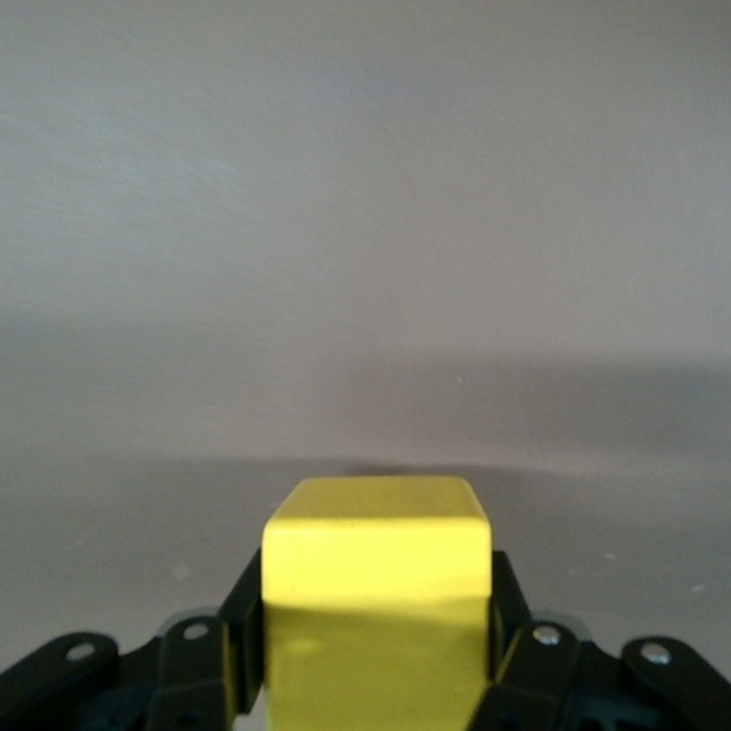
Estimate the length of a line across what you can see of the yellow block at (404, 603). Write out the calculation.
Real size ~ 5.0 cm
Edges: (264, 603), (488, 603)
Apparent size = 488 - 264 = 224 px
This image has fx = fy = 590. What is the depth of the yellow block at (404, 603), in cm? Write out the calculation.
Distance from the camera = focal length * real size / apparent size = 590 * 5.0 / 224 = 13.2 cm
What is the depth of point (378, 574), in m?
0.131
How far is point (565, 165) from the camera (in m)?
0.195
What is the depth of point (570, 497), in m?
0.213
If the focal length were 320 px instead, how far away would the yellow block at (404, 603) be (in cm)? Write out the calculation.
Distance from the camera = focal length * real size / apparent size = 320 * 5.0 / 224 = 7.1 cm
